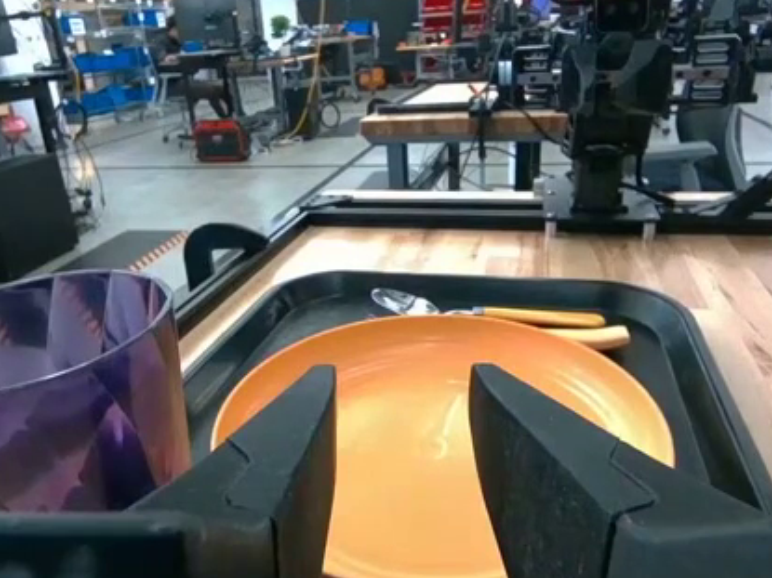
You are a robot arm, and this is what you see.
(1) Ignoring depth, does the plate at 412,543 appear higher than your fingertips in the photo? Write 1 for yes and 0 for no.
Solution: 0.
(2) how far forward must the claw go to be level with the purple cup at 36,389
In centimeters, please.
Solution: 4.4 centimeters in the pointing direction.
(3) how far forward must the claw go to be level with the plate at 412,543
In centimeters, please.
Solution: 13.5 centimeters in the pointing direction.
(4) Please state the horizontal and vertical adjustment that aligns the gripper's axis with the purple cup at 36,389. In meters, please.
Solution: Shift 0.095 meters left and 0.024 meters down.
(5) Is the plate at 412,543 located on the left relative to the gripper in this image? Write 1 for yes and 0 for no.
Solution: 0
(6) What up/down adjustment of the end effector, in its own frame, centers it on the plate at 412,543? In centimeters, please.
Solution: Go 16.0 centimeters down.
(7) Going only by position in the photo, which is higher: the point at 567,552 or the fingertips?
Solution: The fingertips are higher in the photo.
